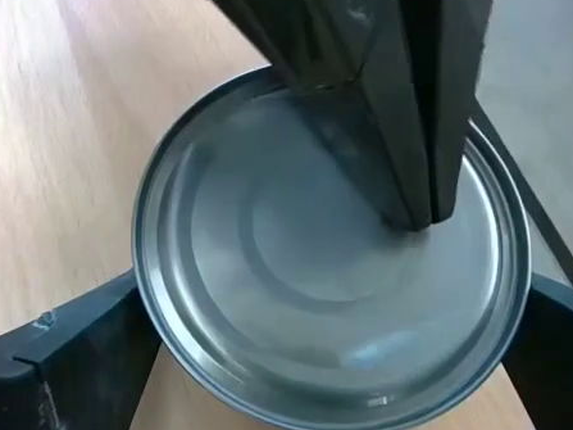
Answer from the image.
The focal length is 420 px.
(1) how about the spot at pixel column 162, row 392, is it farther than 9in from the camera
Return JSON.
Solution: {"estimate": false}
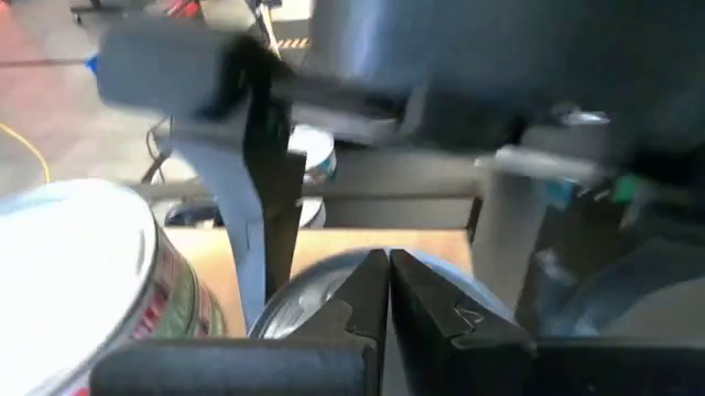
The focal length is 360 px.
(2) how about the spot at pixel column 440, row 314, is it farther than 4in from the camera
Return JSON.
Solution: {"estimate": false}
